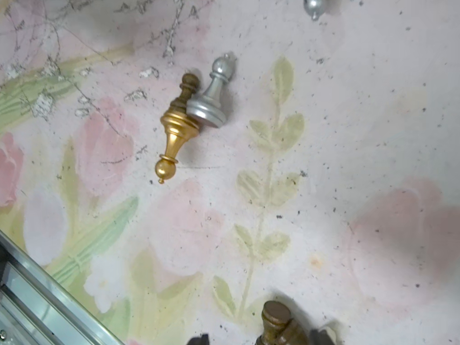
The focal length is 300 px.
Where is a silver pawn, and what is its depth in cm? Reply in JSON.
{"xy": [203, 106], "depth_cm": 17.9}
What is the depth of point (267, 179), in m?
0.19
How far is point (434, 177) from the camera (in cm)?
15.5
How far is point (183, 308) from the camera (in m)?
0.22
